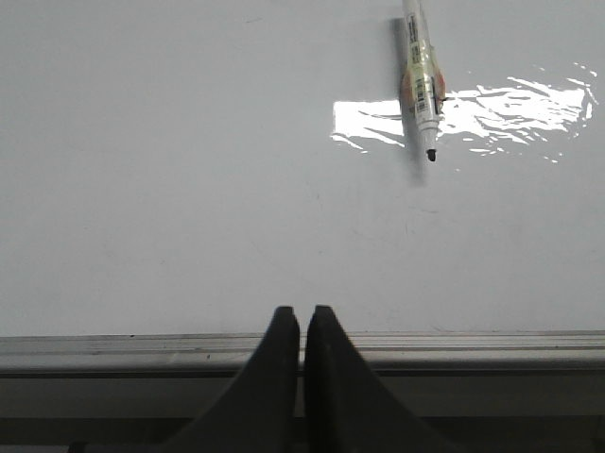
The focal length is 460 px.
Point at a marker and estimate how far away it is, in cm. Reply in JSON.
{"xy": [423, 89], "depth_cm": 31.5}
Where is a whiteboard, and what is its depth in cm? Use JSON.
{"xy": [213, 167], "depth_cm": 32.5}
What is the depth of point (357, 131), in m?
0.332
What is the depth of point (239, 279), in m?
0.302
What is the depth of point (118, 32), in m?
0.358
